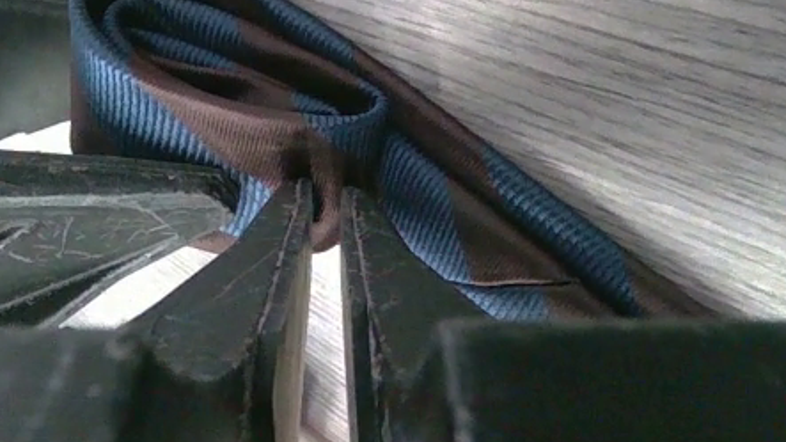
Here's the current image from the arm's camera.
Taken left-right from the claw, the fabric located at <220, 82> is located 19 millimetres to the left.
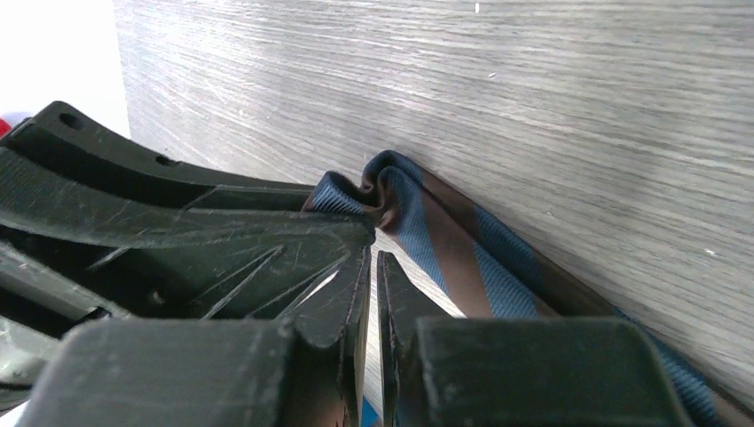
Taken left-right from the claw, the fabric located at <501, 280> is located 49 millimetres to the right.
